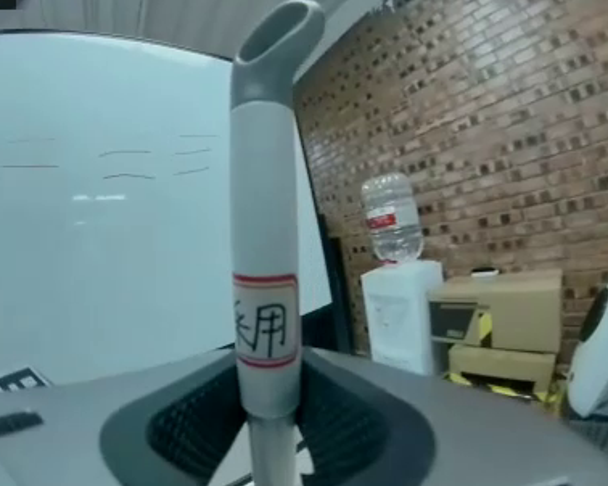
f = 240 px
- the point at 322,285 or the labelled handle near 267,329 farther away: the point at 322,285
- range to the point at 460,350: 88 centimetres
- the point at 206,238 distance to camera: 59 centimetres
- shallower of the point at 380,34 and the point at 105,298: the point at 105,298
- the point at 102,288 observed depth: 41 centimetres
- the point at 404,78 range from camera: 119 centimetres
